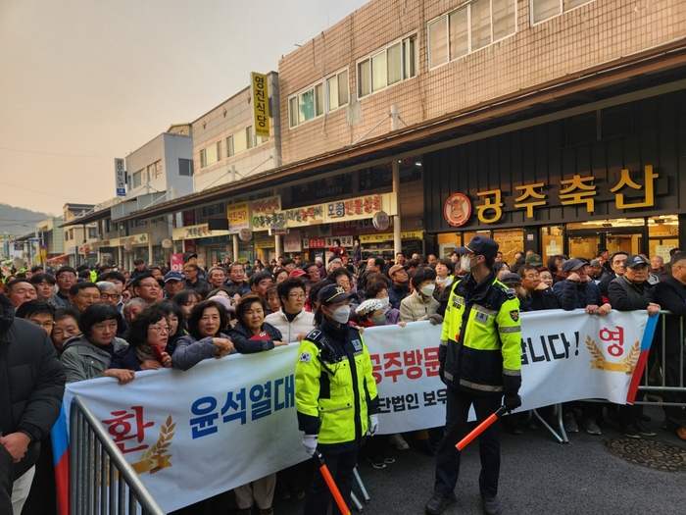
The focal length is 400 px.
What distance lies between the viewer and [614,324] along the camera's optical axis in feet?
14.3

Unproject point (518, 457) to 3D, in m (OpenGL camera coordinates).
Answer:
(1.70, -1.93, -3.86)

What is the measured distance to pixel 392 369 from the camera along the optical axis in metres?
3.98

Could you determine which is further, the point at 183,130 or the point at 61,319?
the point at 183,130

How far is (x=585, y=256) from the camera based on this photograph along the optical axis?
9828 mm

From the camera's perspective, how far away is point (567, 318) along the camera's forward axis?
14.2ft

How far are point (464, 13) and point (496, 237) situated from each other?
6.57 m

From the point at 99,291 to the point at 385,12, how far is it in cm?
1341

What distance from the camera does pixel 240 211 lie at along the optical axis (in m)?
19.9

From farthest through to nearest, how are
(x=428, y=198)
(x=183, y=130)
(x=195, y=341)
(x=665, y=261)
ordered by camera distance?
(x=183, y=130) > (x=428, y=198) > (x=665, y=261) > (x=195, y=341)

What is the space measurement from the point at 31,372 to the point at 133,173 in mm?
39964

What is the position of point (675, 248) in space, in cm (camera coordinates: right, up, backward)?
(686, 18, -826)

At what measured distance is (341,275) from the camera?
5.51m

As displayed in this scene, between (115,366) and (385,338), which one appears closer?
(115,366)

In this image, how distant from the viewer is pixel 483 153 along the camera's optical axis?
37.5 feet

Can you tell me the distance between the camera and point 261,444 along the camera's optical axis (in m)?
3.24

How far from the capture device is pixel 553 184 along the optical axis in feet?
33.3

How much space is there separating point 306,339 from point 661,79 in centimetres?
888

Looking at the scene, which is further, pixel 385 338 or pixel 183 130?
pixel 183 130

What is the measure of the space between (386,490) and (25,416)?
8.81 ft

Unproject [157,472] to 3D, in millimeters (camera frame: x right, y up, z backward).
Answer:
(-1298, -1500, -2799)

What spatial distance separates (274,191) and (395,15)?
8.75 meters

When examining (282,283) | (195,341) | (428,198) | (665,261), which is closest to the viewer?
(195,341)
